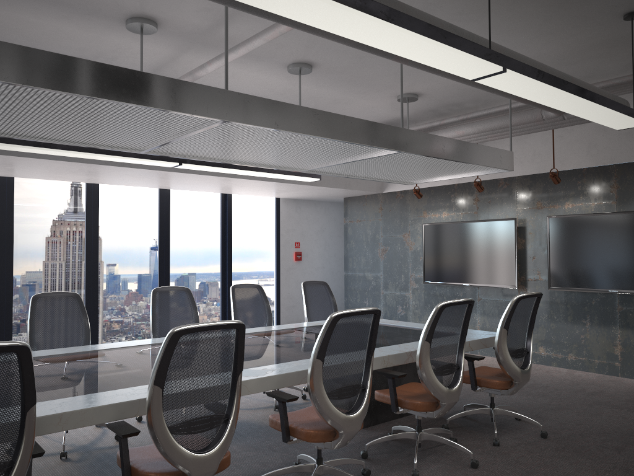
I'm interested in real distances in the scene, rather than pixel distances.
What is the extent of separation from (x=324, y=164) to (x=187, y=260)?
4.81 m

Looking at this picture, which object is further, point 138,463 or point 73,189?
point 73,189

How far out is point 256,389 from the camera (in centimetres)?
319

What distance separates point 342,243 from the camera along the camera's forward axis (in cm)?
1142

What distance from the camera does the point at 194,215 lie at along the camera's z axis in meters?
9.37

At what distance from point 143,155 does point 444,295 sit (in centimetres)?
501

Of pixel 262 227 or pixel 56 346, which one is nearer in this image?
pixel 56 346

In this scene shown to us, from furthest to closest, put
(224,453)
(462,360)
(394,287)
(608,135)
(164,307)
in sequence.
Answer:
(394,287) → (608,135) → (164,307) → (462,360) → (224,453)

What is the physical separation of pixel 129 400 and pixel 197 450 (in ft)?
1.46

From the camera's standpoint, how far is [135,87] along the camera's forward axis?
3.02 meters

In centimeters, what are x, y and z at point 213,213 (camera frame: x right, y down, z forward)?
(-181, -43, 959)

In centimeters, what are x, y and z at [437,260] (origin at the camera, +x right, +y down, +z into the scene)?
(185, 34, 845)

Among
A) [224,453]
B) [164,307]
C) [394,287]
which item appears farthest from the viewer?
[394,287]

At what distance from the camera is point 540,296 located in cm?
441

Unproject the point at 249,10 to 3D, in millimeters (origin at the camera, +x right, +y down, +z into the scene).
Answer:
(-367, -1240, 2999)

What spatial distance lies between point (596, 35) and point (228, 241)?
6.59 meters

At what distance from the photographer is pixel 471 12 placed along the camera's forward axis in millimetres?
4280

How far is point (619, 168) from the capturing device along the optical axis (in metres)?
6.56

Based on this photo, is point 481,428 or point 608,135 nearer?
point 481,428

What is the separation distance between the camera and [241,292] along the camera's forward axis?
18.9ft

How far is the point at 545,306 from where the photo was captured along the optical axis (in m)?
7.24

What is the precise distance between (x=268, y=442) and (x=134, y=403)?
1.84 meters

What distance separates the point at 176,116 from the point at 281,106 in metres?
0.70
